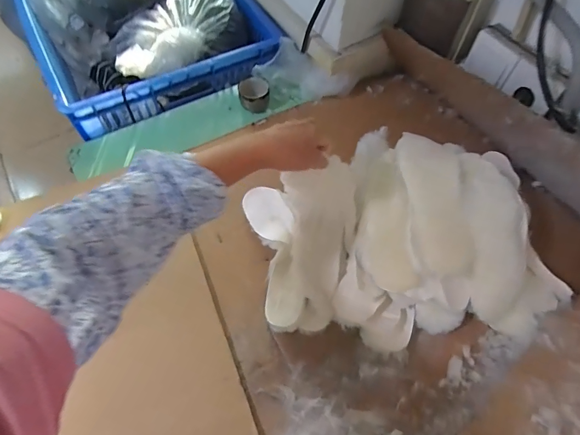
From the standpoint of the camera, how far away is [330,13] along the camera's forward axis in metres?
0.701

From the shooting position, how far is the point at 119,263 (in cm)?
31.4

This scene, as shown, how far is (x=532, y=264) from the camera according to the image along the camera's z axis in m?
0.542

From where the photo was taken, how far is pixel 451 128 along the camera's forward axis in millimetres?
765

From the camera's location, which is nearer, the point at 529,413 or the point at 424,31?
the point at 529,413

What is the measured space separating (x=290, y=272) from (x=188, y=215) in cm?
23.6

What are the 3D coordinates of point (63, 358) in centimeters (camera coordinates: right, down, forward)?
(-14.2, 8.8, 23.4)

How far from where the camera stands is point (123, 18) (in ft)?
2.970

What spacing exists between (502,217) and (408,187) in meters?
0.131

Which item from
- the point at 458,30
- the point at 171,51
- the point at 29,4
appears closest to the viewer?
the point at 458,30

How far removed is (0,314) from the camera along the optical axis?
0.681 feet

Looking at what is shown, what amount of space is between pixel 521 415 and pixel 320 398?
0.778 feet

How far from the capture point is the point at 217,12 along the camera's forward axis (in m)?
0.833

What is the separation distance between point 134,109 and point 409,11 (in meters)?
0.574

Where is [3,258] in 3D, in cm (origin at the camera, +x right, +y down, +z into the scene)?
(-19.0, 2.7, 24.7)

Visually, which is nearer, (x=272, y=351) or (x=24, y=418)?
(x=24, y=418)

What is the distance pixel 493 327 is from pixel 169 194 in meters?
0.477

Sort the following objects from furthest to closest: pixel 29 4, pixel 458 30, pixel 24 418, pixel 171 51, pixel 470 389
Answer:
pixel 29 4, pixel 171 51, pixel 458 30, pixel 470 389, pixel 24 418

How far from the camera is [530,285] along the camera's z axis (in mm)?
528

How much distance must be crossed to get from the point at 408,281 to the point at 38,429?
16.46 inches

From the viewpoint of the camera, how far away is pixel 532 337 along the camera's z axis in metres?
0.504

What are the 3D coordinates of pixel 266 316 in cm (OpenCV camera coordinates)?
(-3.5, 14.4, 54.0)

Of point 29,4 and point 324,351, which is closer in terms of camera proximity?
point 324,351
